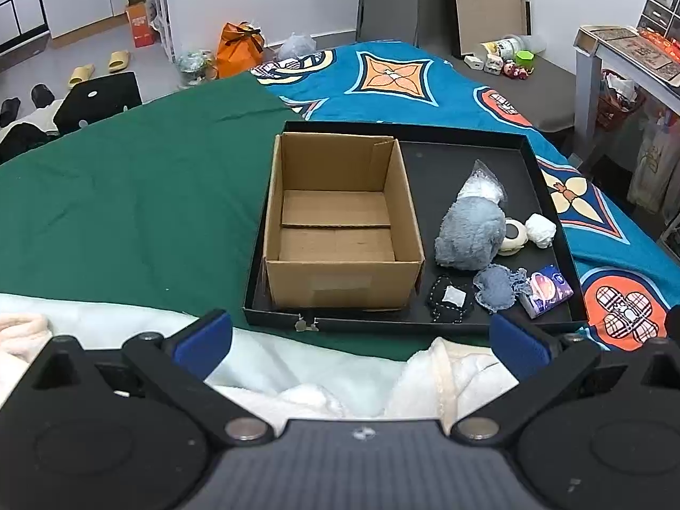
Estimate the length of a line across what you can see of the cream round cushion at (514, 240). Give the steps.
Real size: about 4.3 cm
Endpoints: (511, 255), (519, 221)
Size in the image = sqrt((519 - 511)^2 + (255 - 221)^2) = 35 px
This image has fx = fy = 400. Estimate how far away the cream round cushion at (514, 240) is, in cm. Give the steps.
Distance = focal length * real size / size in the image = 400 * 4.3 / 35 = 49.1 cm
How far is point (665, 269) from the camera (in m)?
0.458
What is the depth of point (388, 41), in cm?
86.0
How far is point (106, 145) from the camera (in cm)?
57.3
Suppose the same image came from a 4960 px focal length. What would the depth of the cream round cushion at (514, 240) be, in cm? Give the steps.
Distance = focal length * real size / size in the image = 4960 * 4.3 / 35 = 609.4 cm
